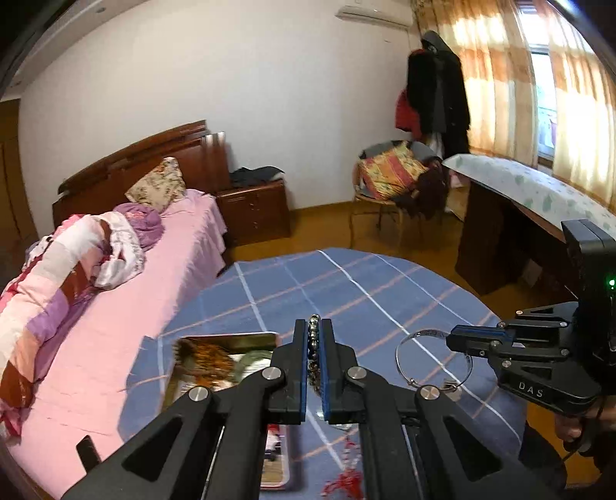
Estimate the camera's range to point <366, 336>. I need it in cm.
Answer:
Roughly 33.8 cm.
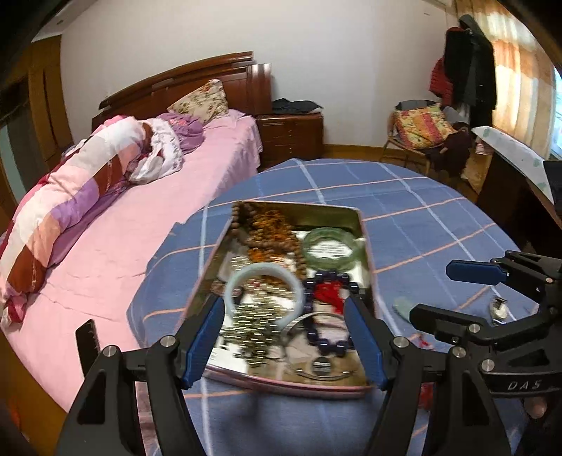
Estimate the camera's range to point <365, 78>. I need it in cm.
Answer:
Roughly 151.7 cm.
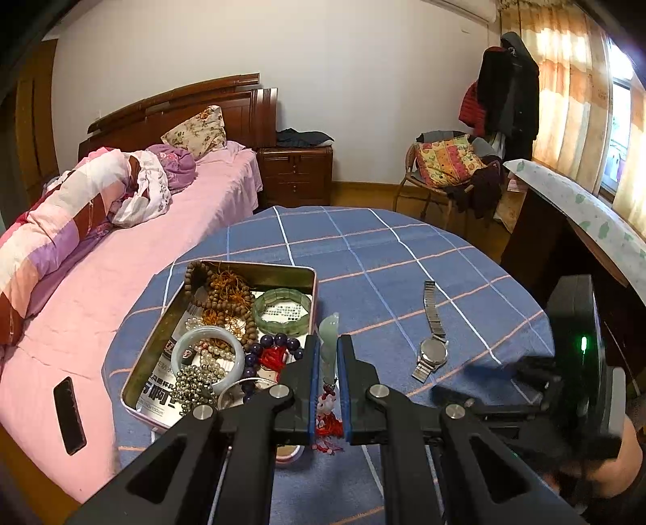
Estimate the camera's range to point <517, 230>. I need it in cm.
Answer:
Roughly 103.2 cm.
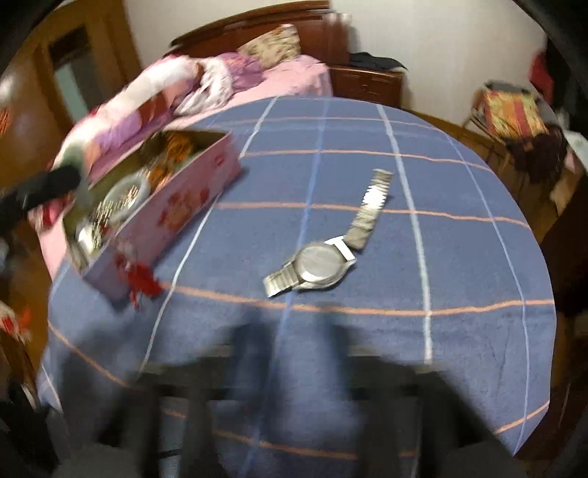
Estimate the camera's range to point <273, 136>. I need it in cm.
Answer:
Roughly 26.9 cm.
